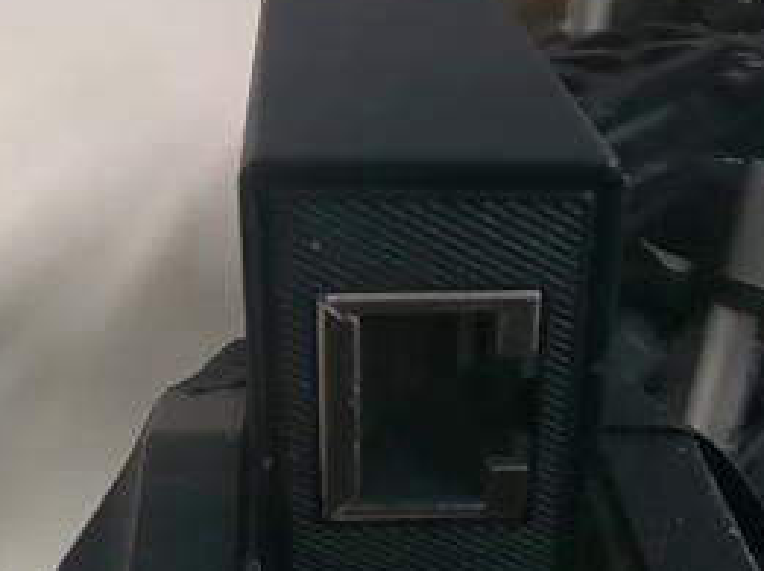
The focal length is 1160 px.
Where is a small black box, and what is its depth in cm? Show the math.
Pixel: (425, 180)
Opposite edges: (250, 446), (589, 446)
Apparent span = 589 - 250 = 339 px
True span ≈ 2.1 cm
Distance from the camera = focal length · true span / apparent span = 1160 · 2.1 / 339 = 7.2 cm
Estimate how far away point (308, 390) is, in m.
0.070
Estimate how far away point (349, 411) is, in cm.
7.0
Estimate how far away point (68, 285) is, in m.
0.262
